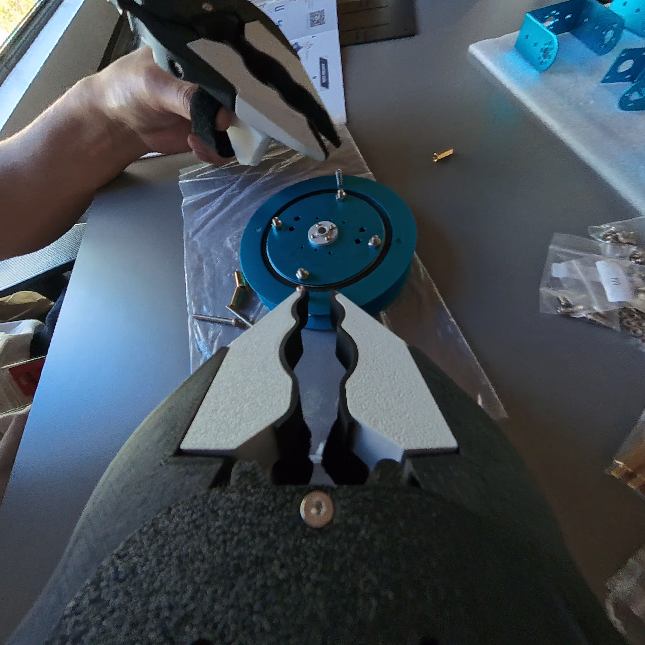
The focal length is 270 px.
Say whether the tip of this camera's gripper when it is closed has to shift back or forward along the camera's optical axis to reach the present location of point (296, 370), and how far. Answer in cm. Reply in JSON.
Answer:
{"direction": "forward", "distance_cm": 2.1}

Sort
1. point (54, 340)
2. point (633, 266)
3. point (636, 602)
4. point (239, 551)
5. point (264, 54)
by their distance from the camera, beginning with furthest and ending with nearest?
point (54, 340) > point (264, 54) > point (633, 266) > point (636, 602) > point (239, 551)

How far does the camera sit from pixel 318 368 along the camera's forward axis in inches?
6.76

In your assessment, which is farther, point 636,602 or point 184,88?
point 184,88

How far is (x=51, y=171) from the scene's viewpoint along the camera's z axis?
0.269 meters

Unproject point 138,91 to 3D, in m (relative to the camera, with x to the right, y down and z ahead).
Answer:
(-0.141, -0.177, 0.208)

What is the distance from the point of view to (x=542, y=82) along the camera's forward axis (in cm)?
25.3

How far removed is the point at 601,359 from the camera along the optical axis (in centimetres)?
14.9

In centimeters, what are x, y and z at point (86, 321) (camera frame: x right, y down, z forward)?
(-18.9, -0.1, 21.7)

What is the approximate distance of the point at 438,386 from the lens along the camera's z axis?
80mm

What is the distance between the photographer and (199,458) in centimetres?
6.2

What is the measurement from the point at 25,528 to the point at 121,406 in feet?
0.254

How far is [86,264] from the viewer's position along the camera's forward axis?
0.247 metres

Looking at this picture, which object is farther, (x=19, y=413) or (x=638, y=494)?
(x=19, y=413)

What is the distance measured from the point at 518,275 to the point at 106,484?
0.729 ft

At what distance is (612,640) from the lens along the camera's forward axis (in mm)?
39

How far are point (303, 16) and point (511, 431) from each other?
0.548m

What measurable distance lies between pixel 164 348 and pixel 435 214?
0.228 metres

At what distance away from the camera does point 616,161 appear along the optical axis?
20.1 cm

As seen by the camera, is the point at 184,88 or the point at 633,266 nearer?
the point at 633,266

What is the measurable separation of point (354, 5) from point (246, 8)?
0.325 m

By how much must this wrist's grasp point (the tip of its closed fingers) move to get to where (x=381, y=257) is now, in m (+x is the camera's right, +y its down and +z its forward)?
(0.038, -0.026, 0.020)

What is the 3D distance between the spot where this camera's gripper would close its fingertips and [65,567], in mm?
128

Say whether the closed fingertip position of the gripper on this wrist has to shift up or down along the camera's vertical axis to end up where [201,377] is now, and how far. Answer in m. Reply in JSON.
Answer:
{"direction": "down", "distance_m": 0.032}

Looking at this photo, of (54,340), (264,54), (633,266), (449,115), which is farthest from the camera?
(449,115)

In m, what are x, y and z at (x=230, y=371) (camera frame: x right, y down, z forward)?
(-0.029, 0.015, 0.085)

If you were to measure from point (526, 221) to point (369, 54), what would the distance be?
303 mm
